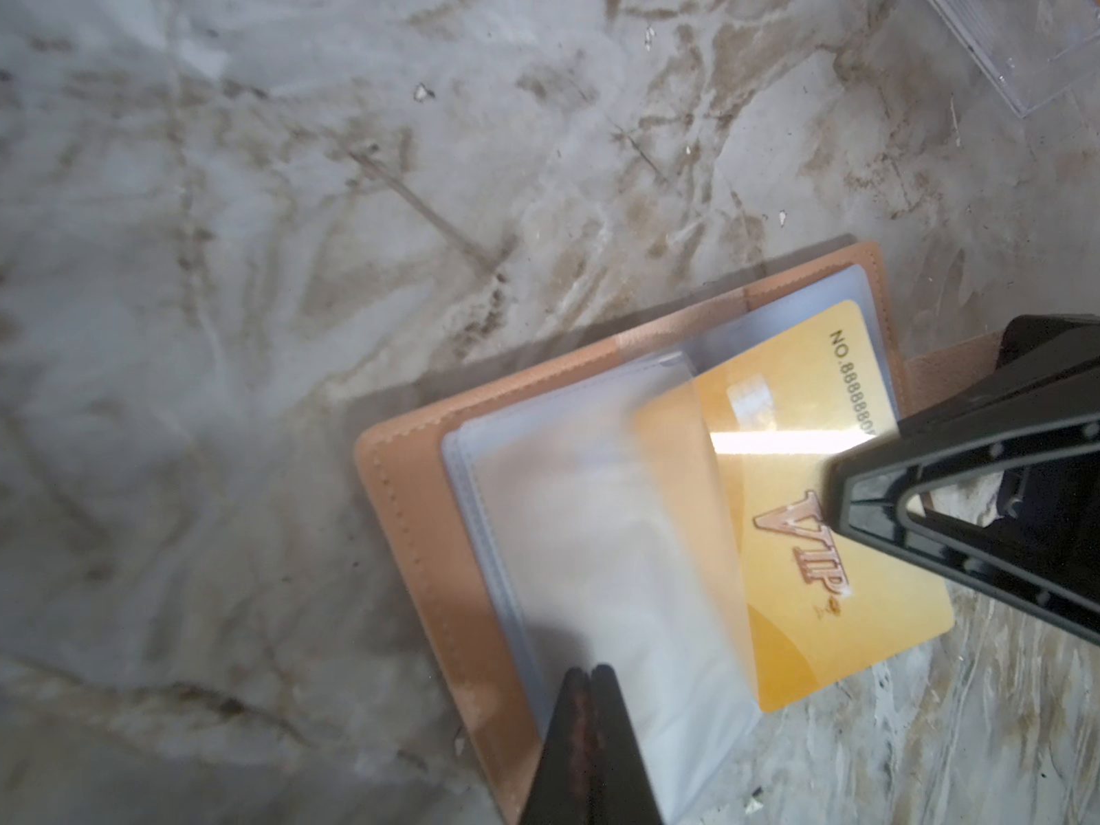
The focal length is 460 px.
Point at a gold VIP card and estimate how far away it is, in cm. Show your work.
Location: (791, 402)
Edges: (739, 355), (879, 661)
Apparent size = √((879 − 739)² + (661 − 355)²) = 337 px
True size ≈ 8.0 cm
Distance from the camera = focal length × true size / apparent size = 460 × 8.0 / 337 = 10.9 cm
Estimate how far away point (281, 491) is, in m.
0.082
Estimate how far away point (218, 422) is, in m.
0.079
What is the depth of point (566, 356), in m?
0.105
